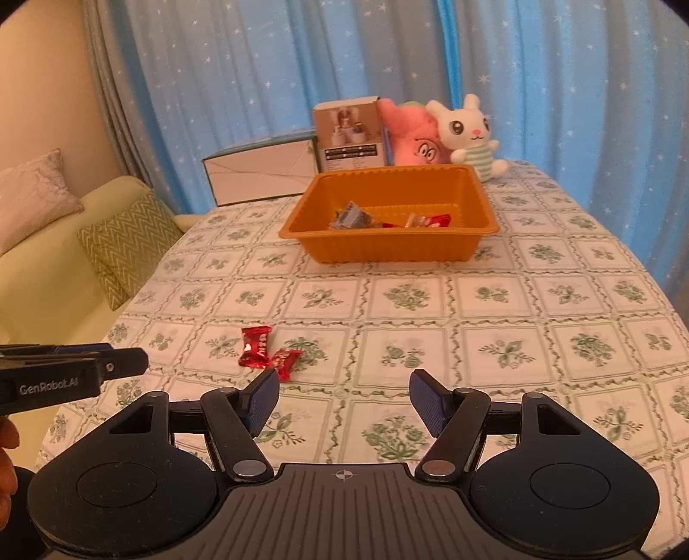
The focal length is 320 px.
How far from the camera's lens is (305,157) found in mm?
623

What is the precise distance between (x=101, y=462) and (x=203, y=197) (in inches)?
57.99

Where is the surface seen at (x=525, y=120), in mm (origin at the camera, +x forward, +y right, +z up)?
(652, 476, 462)

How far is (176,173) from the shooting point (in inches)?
49.83

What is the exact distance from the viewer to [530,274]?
35.9 cm

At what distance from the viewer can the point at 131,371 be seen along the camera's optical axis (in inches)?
6.81

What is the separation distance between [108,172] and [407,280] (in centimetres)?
169.5

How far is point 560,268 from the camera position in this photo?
356 mm

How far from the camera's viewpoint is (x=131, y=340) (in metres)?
0.39

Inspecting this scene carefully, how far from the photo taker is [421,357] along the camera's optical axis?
0.29m

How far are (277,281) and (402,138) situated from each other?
1.346ft

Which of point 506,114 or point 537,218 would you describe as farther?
point 506,114

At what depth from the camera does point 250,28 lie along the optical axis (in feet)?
2.35

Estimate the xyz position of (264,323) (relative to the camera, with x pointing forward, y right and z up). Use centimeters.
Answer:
(37.2, -9.3, -3.0)

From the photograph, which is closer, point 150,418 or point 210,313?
point 150,418

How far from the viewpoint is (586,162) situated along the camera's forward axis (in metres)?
0.65

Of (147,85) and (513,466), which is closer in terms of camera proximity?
(513,466)

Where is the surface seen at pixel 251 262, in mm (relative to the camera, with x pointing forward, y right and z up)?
(488, -143, 55)

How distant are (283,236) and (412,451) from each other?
0.953ft

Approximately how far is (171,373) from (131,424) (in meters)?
0.30

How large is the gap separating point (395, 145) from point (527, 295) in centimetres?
43.8

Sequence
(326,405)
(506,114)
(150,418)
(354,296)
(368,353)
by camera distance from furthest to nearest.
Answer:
(506,114) > (354,296) > (368,353) > (326,405) > (150,418)

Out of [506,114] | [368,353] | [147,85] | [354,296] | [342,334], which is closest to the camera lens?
[368,353]
